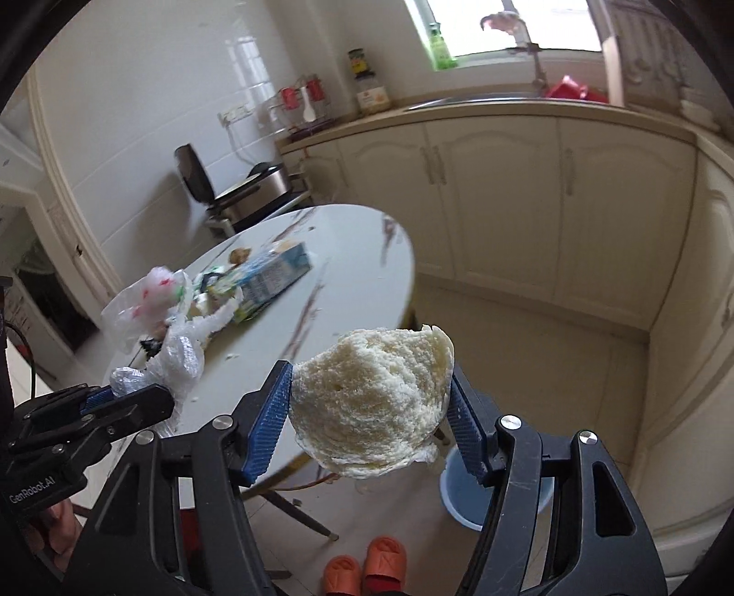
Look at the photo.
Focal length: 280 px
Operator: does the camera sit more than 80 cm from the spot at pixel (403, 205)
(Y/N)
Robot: Y
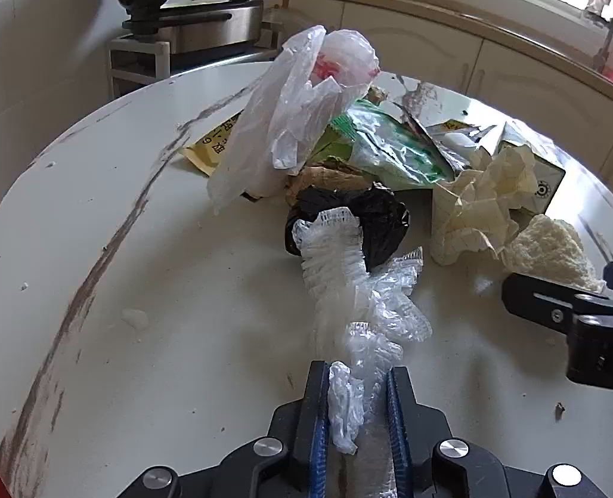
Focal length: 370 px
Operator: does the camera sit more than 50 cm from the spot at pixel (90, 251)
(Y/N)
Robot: N
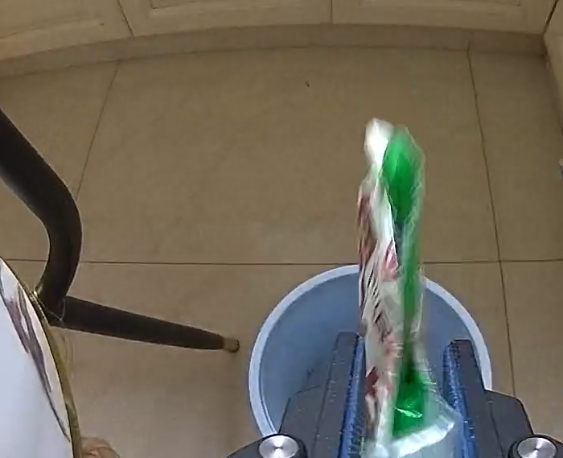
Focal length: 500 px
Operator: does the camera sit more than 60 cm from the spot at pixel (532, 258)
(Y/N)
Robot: Y
